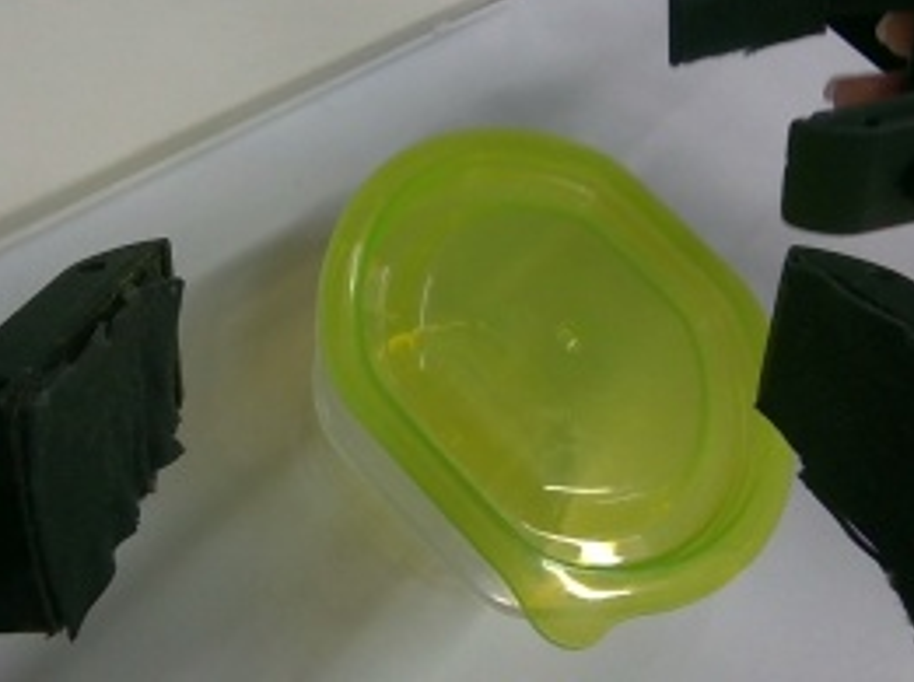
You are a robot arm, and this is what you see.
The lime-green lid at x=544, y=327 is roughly 0.101 m across.
